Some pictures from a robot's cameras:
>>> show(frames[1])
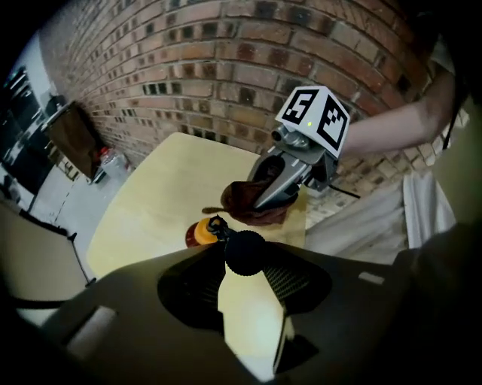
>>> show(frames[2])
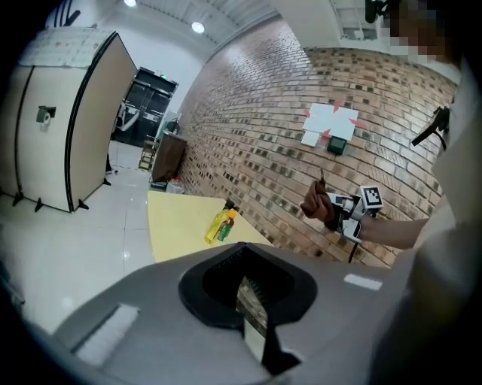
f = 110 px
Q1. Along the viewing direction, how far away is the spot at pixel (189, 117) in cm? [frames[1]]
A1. 38.3 cm

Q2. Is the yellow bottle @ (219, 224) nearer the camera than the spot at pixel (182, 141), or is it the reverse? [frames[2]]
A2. the yellow bottle @ (219, 224)

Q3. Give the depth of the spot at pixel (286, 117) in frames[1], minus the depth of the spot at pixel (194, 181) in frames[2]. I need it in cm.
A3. -137.7 cm

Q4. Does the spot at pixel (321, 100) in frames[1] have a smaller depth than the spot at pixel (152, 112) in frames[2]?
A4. yes

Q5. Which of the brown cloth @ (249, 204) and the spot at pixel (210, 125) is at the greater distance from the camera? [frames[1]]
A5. the spot at pixel (210, 125)

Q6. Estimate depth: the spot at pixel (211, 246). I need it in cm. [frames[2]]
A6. 44.6 cm

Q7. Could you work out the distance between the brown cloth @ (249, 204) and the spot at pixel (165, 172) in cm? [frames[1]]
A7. 33.1 cm

